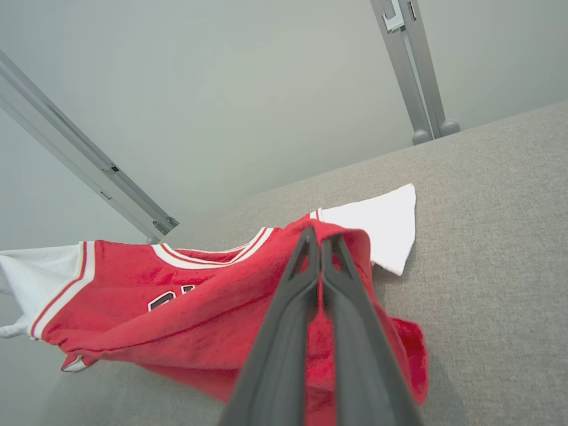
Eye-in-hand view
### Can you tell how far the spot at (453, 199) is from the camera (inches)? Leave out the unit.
11.6

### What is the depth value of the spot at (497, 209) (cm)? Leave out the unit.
25.7

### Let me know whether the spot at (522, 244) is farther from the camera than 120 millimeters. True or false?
True

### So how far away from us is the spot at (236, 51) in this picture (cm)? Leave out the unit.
69.1

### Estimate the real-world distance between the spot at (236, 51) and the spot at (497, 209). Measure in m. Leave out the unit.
0.655

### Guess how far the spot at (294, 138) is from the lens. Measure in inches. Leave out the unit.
31.3

